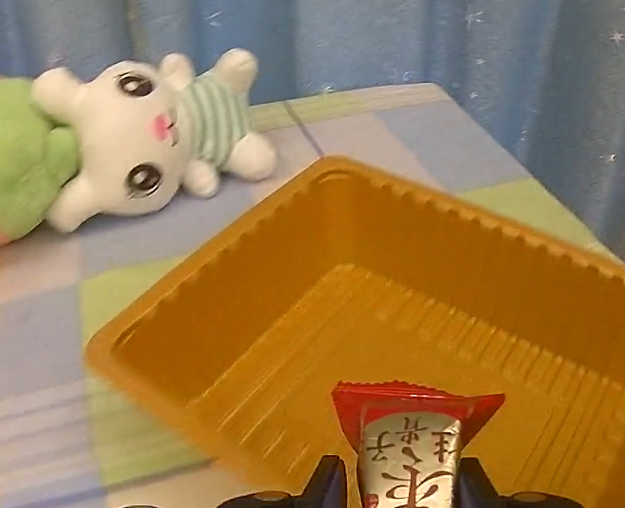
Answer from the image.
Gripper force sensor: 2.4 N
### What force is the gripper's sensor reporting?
The gripper's force sensor is reporting 2.4 N.

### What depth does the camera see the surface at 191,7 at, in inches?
25.1 in

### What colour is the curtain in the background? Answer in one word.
Blue

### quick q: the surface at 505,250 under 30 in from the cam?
Yep

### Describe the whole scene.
A gripper holds a small red and silver wrapped packet over an empty orange-yellow plastic tray. The tray sits on a surface covered with a checked cloth, with a white plush toy lying beside something green and soft at the left. A blue curtain hangs behind.

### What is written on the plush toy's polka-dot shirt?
The plush toy's shirt is striped rather than polka-dot, and no writing is visible on it.

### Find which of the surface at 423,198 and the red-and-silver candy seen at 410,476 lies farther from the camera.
The surface at 423,198

